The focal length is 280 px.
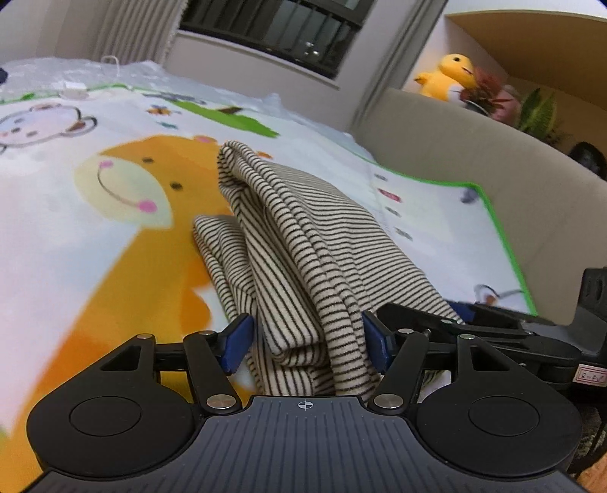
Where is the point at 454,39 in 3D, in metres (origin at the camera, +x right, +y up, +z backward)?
(0.752, 1.072, -0.992)

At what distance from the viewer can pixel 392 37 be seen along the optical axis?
1.59 metres

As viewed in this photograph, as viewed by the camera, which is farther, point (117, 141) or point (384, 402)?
point (117, 141)

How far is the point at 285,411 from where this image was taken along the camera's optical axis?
59mm

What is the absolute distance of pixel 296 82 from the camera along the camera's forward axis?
5.917 feet

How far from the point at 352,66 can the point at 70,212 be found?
6.976 ft

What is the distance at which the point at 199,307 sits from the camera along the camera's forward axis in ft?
0.57

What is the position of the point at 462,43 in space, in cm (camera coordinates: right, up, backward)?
(80.1, 105.9, -99.8)

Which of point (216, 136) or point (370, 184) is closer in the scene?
point (216, 136)

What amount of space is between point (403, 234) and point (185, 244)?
345 mm

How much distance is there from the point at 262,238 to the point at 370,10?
2269mm

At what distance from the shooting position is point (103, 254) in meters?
0.16

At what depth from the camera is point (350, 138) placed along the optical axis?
116.8 cm

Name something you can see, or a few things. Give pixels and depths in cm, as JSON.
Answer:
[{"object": "cartoon play mat", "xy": [95, 212], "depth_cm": 18.7}, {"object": "striped garment", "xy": [304, 243], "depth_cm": 12.8}]

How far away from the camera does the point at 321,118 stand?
1965 millimetres

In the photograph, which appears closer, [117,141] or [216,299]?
[216,299]

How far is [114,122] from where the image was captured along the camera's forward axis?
0.34m

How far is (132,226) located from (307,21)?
2.23 metres
